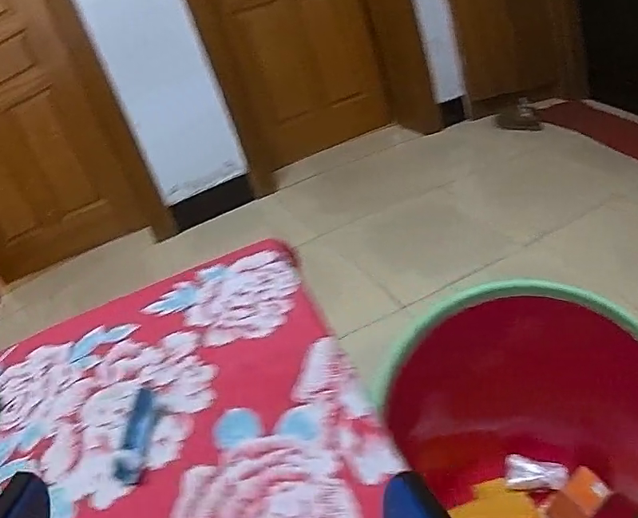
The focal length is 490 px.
From where this photo was taken, how far away is pixel (447, 78)?
1. 2.2 m
2. 4.4 m
1
Of the blue strip near (135, 438) and pixel (63, 196), which sits deeper in the scene?
1. pixel (63, 196)
2. the blue strip near (135, 438)
1
Pixel (41, 237) — depth?
1. 0.9 m
2. 2.0 m
2
How far would I have to move to get from pixel (559, 69) to the blue strip near (135, 438) in a straight line?
1. 1.0 m
2. 1.7 m
3. 4.7 m
4. 2.9 m
4
which of pixel (559, 69) and pixel (381, 207) does the camera see from farther away
1. pixel (559, 69)
2. pixel (381, 207)
1
Please tell me the depth of pixel (521, 149) as seen from the camera.
1. 2.0 m
2. 2.8 m
1
